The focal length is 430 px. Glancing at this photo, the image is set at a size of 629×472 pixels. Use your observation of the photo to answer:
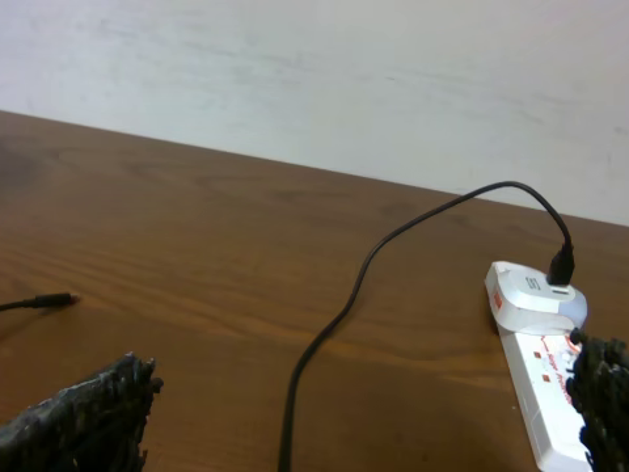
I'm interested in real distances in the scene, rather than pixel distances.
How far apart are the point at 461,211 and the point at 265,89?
30.5cm

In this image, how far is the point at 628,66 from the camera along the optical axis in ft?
1.569

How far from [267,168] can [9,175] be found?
0.298 metres

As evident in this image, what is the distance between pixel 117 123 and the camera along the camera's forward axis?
646mm

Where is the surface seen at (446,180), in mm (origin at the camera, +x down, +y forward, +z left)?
(-80, 594, -189)

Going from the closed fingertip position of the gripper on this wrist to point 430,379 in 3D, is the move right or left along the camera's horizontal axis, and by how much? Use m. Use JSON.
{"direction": "right", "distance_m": 0.077}

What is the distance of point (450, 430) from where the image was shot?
268 mm

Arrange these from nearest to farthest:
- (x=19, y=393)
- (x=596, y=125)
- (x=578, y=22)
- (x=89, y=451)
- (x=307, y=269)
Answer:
(x=89, y=451) < (x=19, y=393) < (x=307, y=269) < (x=578, y=22) < (x=596, y=125)

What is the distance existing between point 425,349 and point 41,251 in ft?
1.135

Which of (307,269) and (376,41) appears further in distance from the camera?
(376,41)

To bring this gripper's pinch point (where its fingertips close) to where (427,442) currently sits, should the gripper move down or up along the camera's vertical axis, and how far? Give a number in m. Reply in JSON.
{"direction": "down", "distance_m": 0.095}

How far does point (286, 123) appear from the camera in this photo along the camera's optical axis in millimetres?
592

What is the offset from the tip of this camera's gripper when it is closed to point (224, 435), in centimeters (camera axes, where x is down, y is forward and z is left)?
(8.4, 16.3, 6.0)

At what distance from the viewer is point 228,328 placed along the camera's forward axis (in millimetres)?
334

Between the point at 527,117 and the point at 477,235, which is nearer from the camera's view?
the point at 477,235

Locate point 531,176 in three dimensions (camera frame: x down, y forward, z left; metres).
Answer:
(-0.083, 0.567, -0.302)

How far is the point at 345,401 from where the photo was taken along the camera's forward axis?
0.282 m

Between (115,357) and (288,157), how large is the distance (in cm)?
38.4

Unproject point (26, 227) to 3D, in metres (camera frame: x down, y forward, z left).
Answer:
(-0.008, 0.429, 0.275)

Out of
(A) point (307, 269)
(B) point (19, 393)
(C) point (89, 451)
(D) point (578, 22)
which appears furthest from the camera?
(D) point (578, 22)

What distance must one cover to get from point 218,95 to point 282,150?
4.43 inches

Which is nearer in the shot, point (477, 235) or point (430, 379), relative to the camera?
point (430, 379)

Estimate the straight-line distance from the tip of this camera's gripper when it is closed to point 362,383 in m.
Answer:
0.214

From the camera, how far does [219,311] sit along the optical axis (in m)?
0.349

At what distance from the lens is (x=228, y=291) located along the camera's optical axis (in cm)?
37.0

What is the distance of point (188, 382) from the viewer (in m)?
0.289

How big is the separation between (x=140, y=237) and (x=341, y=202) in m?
0.229
